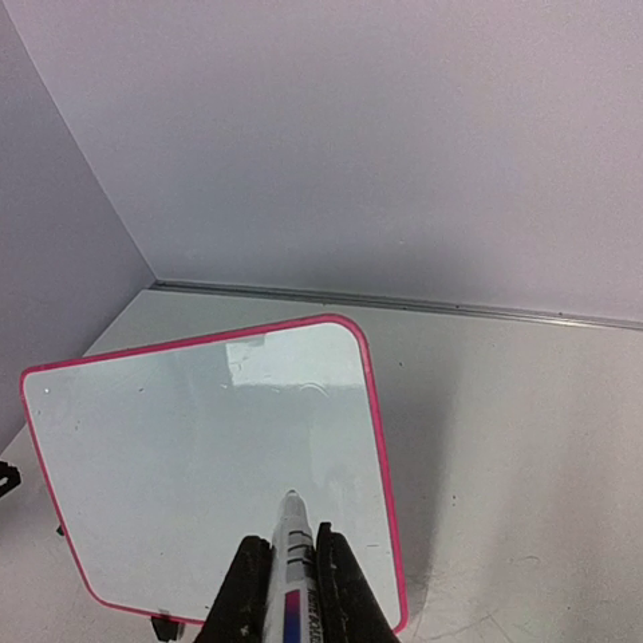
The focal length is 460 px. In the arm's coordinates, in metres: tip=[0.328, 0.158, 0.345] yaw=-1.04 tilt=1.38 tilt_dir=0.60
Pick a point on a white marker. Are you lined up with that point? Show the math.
White marker: pixel (292, 619)
Where the gripper would land if it went straight down: (301, 553)
Gap right in the image ≈ 0.006 m
Gap up in the image ≈ -0.022 m
Image right, in the arm's axes = (cos(yaw), sin(yaw)) = (cos(-1.04), sin(-1.04)) = (0.506, -0.862)
Image up, in the arm's axes = (-sin(yaw), cos(yaw)) = (0.862, 0.506)
Move = gap right × image right + gap up × image up = 0.006 × (0.506, -0.862) + (-0.022) × (0.862, 0.506) = (-0.016, -0.016) m
Target = tip + move = (0.328, 0.158) + (-0.016, -0.016) = (0.312, 0.142) m
Distance to move = √((-0.016)² + (-0.016)²) = 0.023 m
Lined up (within 0.02 m)? 0.023 ≥ 0.02, so no
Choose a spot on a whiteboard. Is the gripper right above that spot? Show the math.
Whiteboard: pixel (173, 445)
Where the gripper would land if it went straight down: (301, 553)
Gap right in the image ≈ -0.157 m
Gap up in the image ≈ 0.178 m
Image right, in the arm's axes = (cos(yaw), sin(yaw)) = (cos(-1.04), sin(-1.04)) = (0.506, -0.862)
Image up, in the arm's axes = (-sin(yaw), cos(yaw)) = (0.862, 0.506)
Move = gap right × image right + gap up × image up = -0.157 × (0.506, -0.862) + 0.178 × (0.862, 0.506) = (0.074, 0.225) m
Target = tip + move = (0.328, 0.158) + (0.074, 0.225) = (0.402, 0.383) m
Distance to move = √(0.074² + 0.225²) = 0.237 m
Lined up (within 0.02 m)? 0.237 ≥ 0.02, so no
